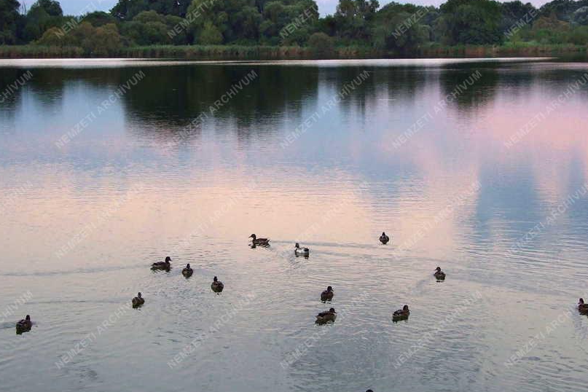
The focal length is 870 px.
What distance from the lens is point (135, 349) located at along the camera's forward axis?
20.6 metres

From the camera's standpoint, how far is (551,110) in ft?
221

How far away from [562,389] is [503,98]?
204 ft

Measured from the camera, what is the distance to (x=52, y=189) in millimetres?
38315

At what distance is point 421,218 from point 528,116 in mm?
35358

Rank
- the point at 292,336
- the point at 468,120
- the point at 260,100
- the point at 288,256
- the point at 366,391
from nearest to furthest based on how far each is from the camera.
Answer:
the point at 366,391, the point at 292,336, the point at 288,256, the point at 468,120, the point at 260,100

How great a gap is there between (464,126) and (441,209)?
87.4ft

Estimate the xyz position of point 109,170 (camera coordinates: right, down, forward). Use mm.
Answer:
(-9092, -1277, 43007)

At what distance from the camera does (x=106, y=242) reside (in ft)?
96.5

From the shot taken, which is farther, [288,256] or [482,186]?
[482,186]

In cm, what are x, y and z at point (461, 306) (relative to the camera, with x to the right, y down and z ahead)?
(442, 291, 2288)

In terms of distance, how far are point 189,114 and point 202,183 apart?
28.6m

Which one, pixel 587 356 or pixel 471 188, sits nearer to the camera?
pixel 587 356

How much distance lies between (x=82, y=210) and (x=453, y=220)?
14.2 metres

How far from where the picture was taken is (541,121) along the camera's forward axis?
6128cm

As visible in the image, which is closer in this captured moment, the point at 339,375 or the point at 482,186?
the point at 339,375

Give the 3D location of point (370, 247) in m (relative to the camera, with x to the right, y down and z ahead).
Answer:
(2.49, 1.67, 28.26)

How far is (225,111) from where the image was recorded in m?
68.2

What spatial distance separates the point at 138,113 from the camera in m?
68.3

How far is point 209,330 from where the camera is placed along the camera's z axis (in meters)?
21.6

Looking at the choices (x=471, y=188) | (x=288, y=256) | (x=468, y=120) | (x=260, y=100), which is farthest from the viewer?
(x=260, y=100)

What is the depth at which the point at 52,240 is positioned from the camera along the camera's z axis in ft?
97.7

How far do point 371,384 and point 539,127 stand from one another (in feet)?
142
